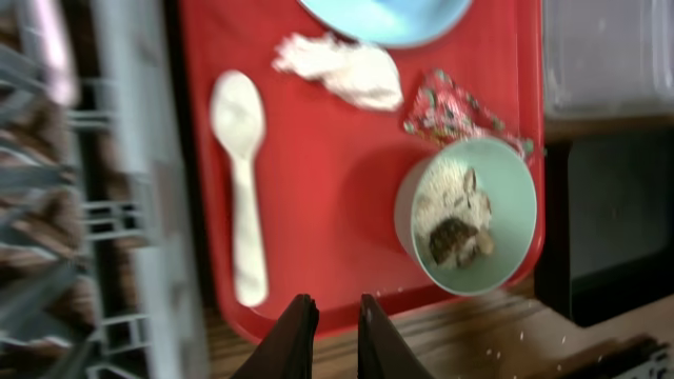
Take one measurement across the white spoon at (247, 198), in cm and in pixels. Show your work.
Actual span: about 15.8 cm
Edge pixels: (231, 70), (260, 302)
Apparent span = sqrt((260 - 231)^2 + (302 - 70)^2) = 234 px
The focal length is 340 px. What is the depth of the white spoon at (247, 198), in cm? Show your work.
Depth = focal length * actual span / apparent span = 340 * 15.8 / 234 = 23.0 cm
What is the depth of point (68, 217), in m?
0.202
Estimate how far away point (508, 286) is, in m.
0.332
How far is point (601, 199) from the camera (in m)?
0.369
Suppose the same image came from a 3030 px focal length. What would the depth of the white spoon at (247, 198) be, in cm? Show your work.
Depth = focal length * actual span / apparent span = 3030 * 15.8 / 234 = 204.6 cm
